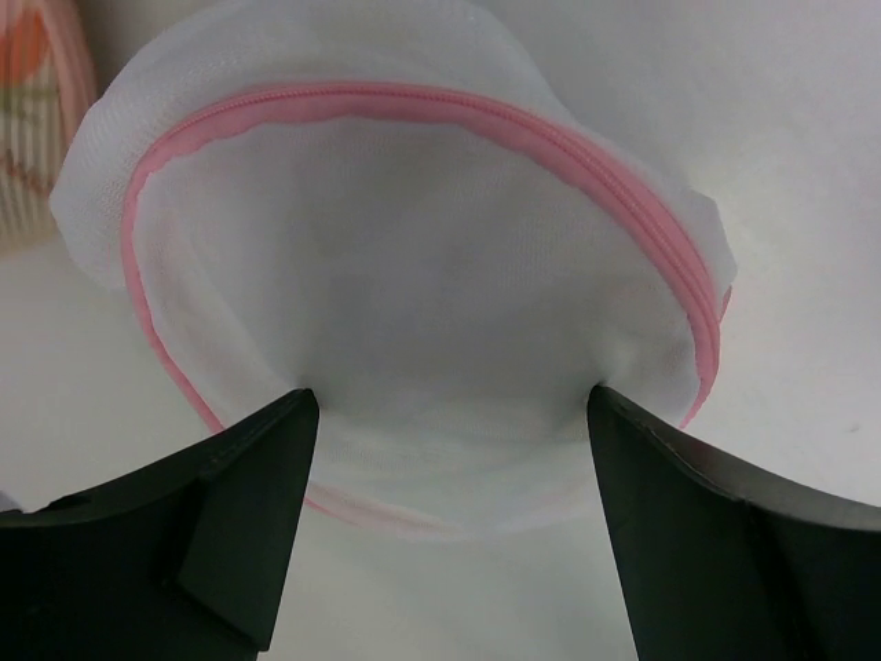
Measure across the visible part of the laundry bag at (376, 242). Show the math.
True size ≈ 13.9 cm
Endpoints: (146, 47), (584, 418)
Size in the image = √((584 - 146)² + (418 - 47)²) = 574 px
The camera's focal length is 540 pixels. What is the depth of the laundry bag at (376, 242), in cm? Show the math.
Depth = focal length × true size / size in the image = 540 × 13.9 / 574 = 13.1 cm
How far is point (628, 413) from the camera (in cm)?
11.7
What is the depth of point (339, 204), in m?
0.12
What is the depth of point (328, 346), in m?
0.14
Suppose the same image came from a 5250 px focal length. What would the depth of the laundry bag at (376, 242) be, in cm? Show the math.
Depth = focal length × true size / size in the image = 5250 × 13.9 / 574 = 127.1 cm
